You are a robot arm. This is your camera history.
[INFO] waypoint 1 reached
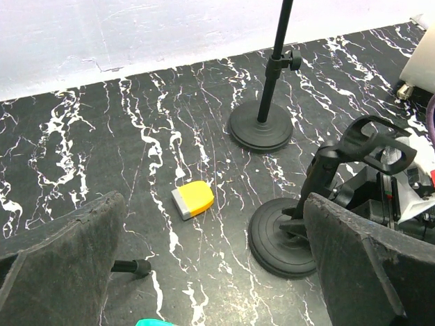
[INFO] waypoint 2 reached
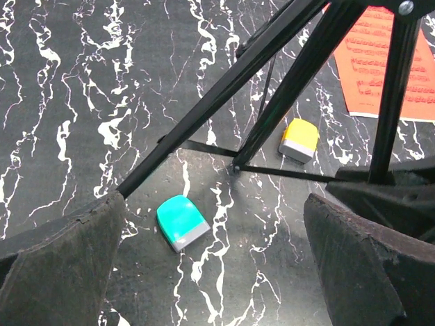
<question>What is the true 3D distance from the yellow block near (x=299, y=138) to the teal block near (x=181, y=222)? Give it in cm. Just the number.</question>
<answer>18.9</answer>
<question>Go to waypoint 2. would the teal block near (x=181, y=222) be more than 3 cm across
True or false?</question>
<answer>True.</answer>
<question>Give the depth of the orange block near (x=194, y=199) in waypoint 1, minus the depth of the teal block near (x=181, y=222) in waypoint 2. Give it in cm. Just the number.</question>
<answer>10.2</answer>
